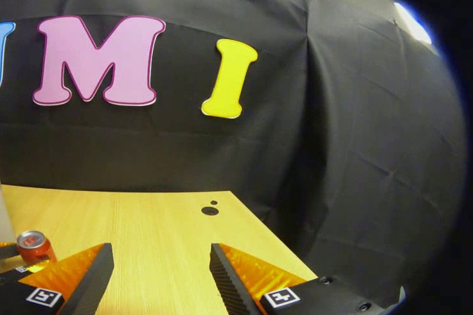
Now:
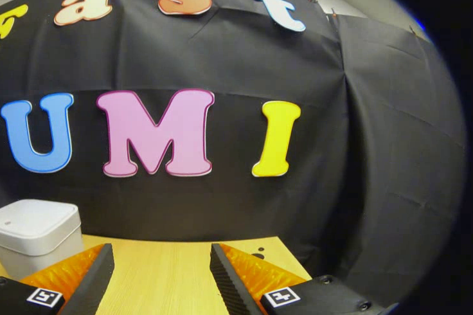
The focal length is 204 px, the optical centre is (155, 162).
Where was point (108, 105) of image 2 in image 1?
[49, 29]
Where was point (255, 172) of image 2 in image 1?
[205, 110]
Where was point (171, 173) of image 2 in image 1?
[109, 102]
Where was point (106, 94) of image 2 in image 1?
[49, 19]
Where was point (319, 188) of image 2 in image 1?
[274, 141]
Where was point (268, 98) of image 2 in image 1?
[224, 36]
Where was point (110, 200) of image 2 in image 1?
[38, 138]
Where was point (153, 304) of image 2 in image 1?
hidden
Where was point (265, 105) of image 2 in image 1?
[220, 41]
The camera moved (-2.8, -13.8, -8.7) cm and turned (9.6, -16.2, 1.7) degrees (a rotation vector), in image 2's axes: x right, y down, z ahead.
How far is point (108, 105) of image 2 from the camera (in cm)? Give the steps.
In image 1: (49, 29)
Lens distortion: too large to triangulate
Depth by eye ≈ 63.9 cm
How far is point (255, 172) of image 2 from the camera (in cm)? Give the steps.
In image 1: (205, 110)
Lens distortion: too large to triangulate
Depth by eye ≈ 68.5 cm
